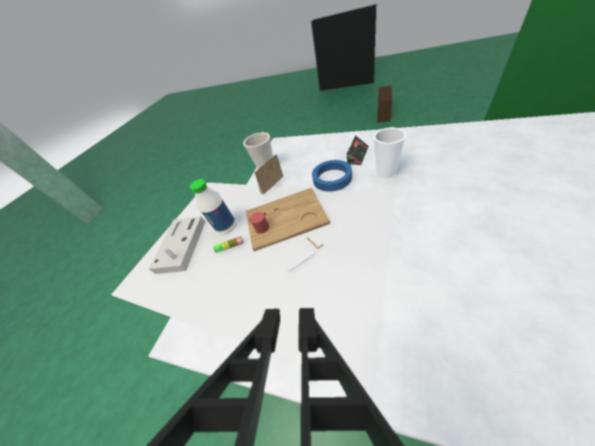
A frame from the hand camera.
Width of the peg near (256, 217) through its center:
0.03 m
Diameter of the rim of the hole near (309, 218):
0.04 m
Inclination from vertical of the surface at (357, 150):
49 deg
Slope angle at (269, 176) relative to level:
90 deg
